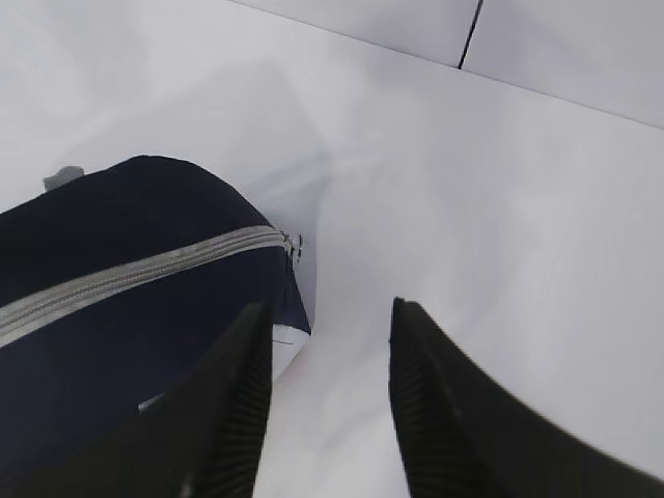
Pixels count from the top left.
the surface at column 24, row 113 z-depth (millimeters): 516
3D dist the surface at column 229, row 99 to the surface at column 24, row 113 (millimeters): 208
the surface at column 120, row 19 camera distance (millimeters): 549
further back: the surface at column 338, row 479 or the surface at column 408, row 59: surface at column 408, row 59
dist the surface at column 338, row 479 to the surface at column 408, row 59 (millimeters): 391
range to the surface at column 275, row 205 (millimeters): 470
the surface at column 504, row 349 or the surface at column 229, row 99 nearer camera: surface at column 504, row 349
